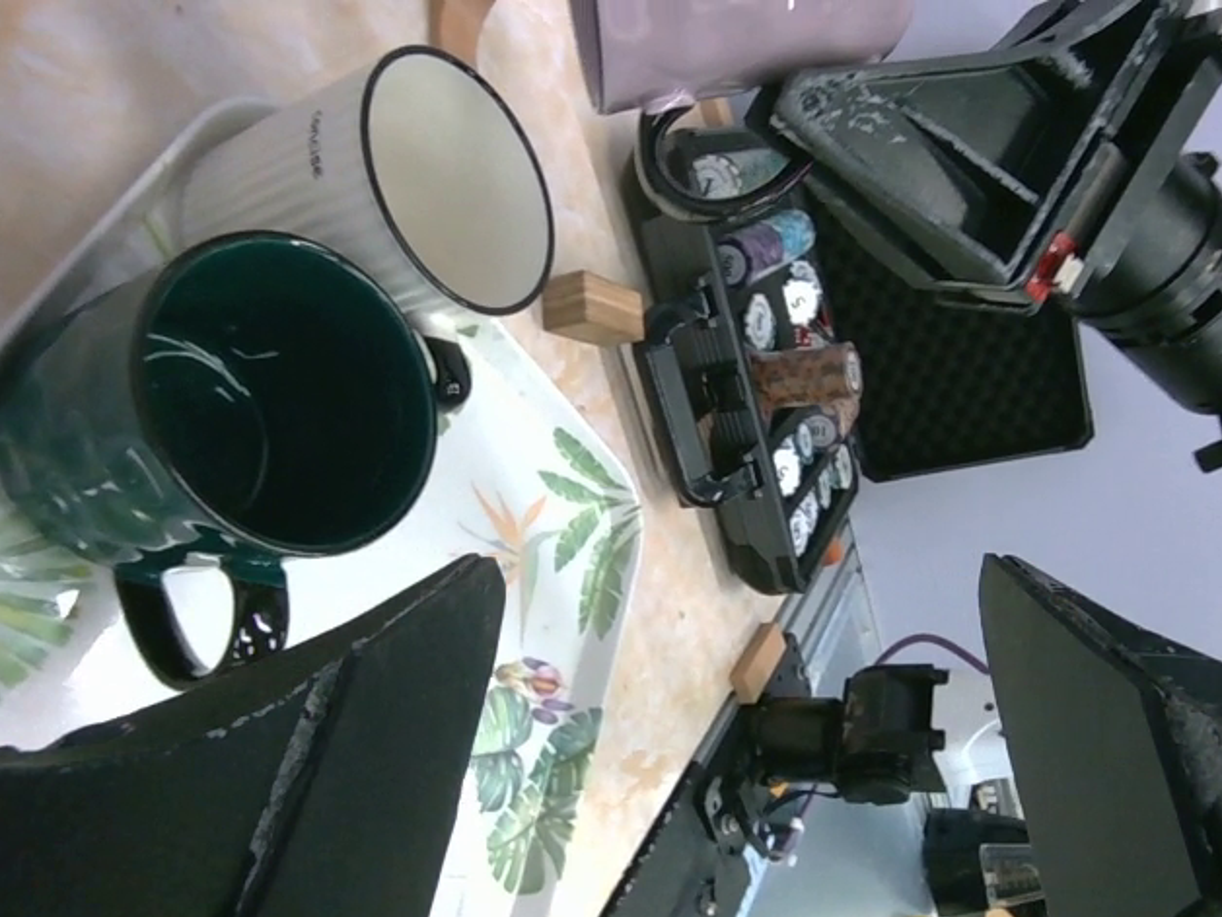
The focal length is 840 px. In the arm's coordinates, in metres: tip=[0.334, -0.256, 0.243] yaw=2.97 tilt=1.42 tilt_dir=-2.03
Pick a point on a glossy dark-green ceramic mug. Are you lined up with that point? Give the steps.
Glossy dark-green ceramic mug: at (216, 407)
Going straight down, the gripper lands at: (75, 657)
Offset right in the picture ~ 0.015 m
Offset up in the picture ~ 0.084 m
Picture right, in the arm's axes = (cos(yaw), sin(yaw)) = (cos(2.97), sin(2.97)) = (-0.985, 0.171)
Picture up, in the arm's axes = (-sin(yaw), cos(yaw)) = (-0.171, -0.985)
Move = offset right * picture right + offset up * picture up = 0.015 * (-0.985, 0.171) + 0.084 * (-0.171, -0.985) = (-0.029, -0.080) m
Target = tip + move = (0.334, -0.256) + (-0.029, -0.080) = (0.305, -0.336) m
Length of the move = sqrt((-0.029)**2 + (-0.080)**2) = 0.085 m
Lined up (within 0.02 m)? 0.085 >= 0.02, so no
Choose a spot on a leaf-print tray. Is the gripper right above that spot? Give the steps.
Leaf-print tray: at (22, 670)
Going straight down, the gripper lands at: (75, 657)
Offset right in the picture ~ -0.012 m
Offset up in the picture ~ -0.005 m
Picture right, in the arm's axes = (cos(yaw), sin(yaw)) = (cos(2.97), sin(2.97)) = (-0.985, 0.171)
Picture up, in the arm's axes = (-sin(yaw), cos(yaw)) = (-0.171, -0.985)
Move = offset right * picture right + offset up * picture up = -0.012 * (-0.985, 0.171) + (-0.005) * (-0.171, -0.985) = (0.013, 0.003) m
Target = tip + move = (0.334, -0.256) + (0.013, 0.003) = (0.347, -0.253) m
Length of the move = sqrt(0.013**2 + 0.003**2) = 0.013 m
Lined up (within 0.02 m)? 0.013 < 0.02, so yes
